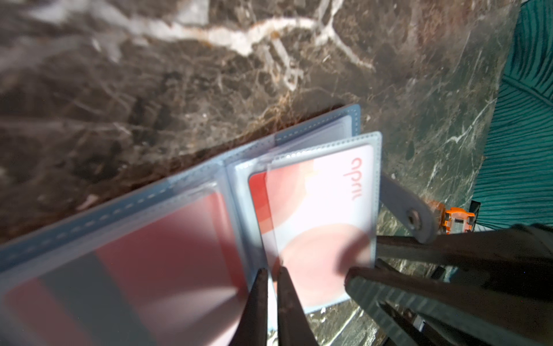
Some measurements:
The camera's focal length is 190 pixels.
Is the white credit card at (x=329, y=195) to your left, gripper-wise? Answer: No.
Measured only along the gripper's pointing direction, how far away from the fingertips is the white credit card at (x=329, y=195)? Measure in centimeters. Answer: 1.0cm.
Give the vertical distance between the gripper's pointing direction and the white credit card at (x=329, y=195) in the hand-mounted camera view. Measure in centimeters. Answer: 3.8cm up.
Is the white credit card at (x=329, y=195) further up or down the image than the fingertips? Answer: Up.
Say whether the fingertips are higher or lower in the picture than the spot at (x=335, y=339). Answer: Higher.
